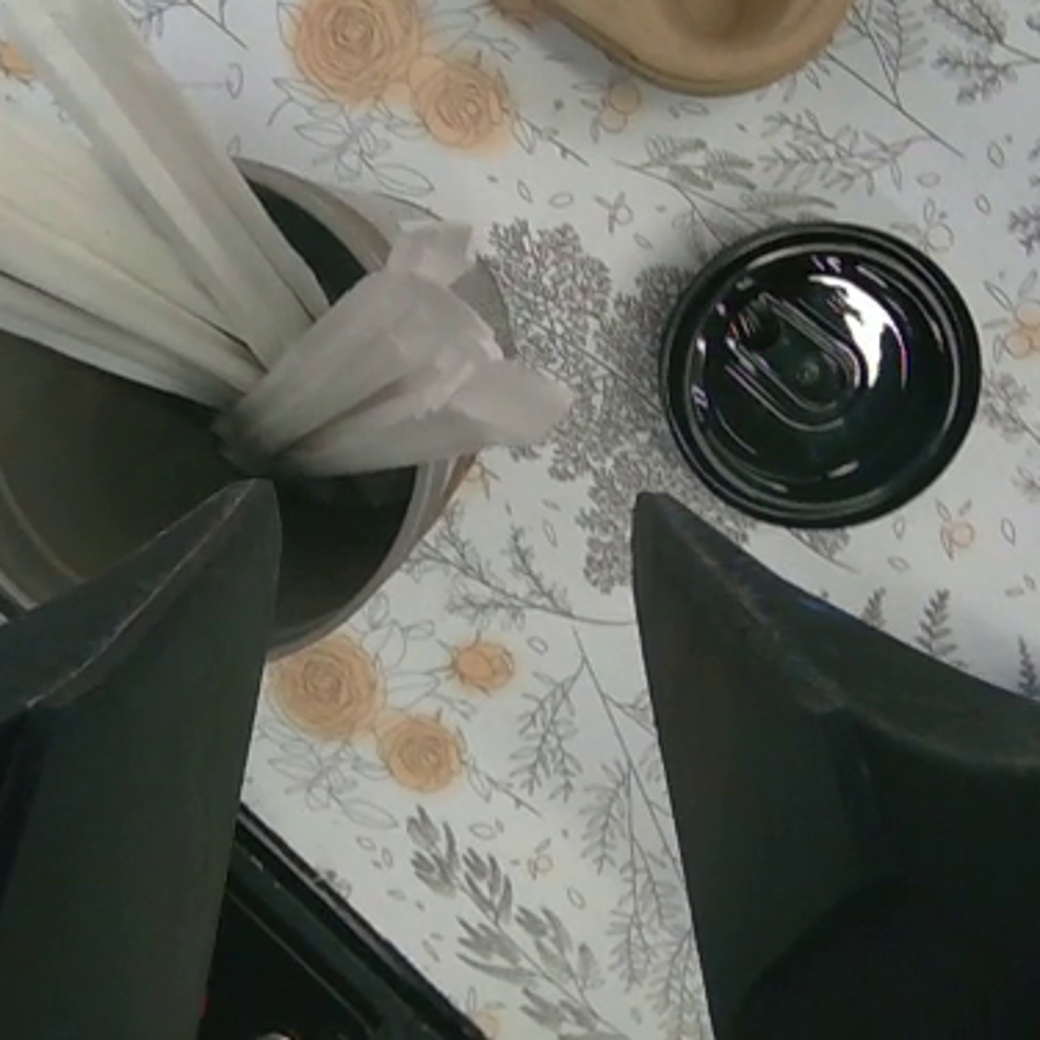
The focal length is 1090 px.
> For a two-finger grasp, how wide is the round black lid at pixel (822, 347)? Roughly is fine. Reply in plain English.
The round black lid at pixel (822, 347) has a width of 9 cm.
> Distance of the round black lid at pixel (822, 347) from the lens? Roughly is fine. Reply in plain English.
The distance between the lens and the round black lid at pixel (822, 347) is 32 cm.
